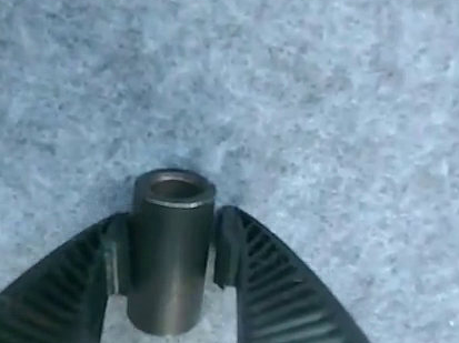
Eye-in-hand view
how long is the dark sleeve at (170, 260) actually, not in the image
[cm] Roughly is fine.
4 centimetres.
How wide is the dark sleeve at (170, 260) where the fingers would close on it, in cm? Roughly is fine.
I'd estimate 2 centimetres.
